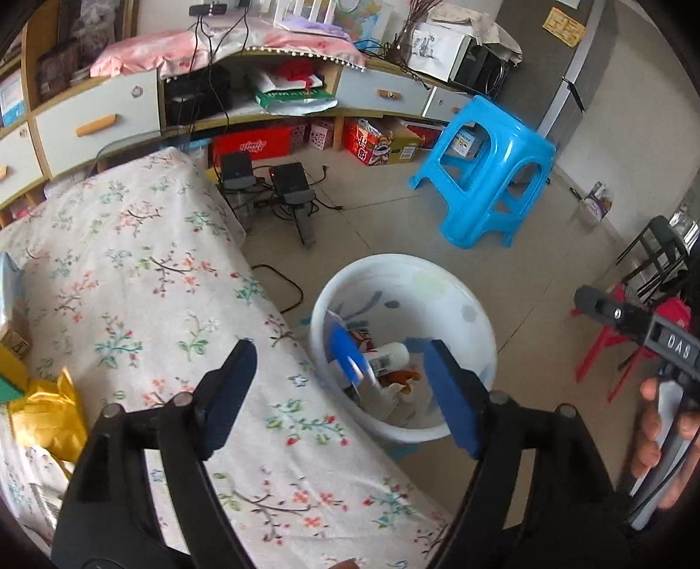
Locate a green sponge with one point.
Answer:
[9, 388]

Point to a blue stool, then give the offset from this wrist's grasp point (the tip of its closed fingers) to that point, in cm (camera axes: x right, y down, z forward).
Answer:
[486, 175], offset (44.1, -33.5, 55.7)

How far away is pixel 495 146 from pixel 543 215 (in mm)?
1031

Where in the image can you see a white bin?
(460, 280)

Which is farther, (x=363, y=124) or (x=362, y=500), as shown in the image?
(x=363, y=124)

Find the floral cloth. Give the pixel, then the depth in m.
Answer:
(131, 272), 0.185 m

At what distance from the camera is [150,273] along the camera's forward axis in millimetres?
190

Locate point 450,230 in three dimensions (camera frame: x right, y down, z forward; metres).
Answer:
(0.367, -0.150, 0.839)

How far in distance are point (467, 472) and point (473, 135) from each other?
1638mm

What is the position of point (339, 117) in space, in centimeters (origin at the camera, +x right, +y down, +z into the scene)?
(-0.1, -58.8, 88.1)

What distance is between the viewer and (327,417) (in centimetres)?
16.2

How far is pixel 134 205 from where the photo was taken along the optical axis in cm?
22.7

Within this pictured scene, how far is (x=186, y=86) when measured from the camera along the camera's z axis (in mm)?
480

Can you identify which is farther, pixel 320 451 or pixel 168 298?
pixel 168 298

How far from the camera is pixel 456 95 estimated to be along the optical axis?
970 millimetres

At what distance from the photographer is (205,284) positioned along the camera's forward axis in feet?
0.652

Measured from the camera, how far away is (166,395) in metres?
0.142

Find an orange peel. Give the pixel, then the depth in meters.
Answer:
[400,377], 0.339 meters

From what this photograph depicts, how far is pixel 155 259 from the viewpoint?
0.199 metres

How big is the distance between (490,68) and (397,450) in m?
1.549

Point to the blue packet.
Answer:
(346, 355)

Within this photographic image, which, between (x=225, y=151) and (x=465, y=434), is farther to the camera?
(x=225, y=151)

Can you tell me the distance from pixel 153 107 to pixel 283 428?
741mm
